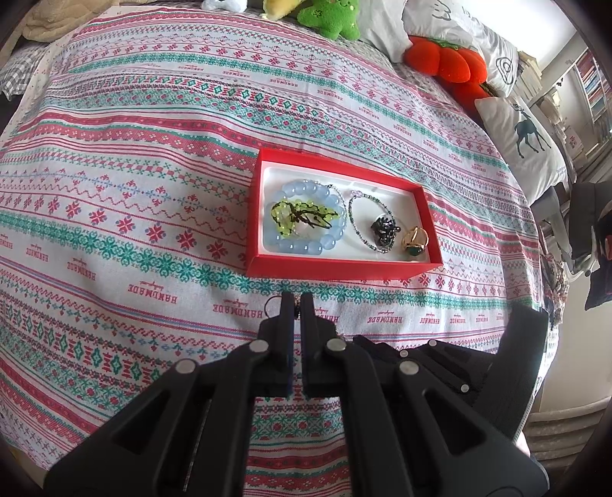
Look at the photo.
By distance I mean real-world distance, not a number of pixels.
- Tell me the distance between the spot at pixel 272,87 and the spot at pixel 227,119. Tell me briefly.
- They're about 4 inches apart.
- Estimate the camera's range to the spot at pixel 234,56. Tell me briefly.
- Roughly 10 inches.
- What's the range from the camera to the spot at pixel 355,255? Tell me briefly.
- Its depth is about 7 inches.
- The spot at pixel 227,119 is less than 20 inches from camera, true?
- yes
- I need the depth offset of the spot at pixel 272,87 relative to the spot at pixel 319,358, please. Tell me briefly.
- About 8 inches further away.
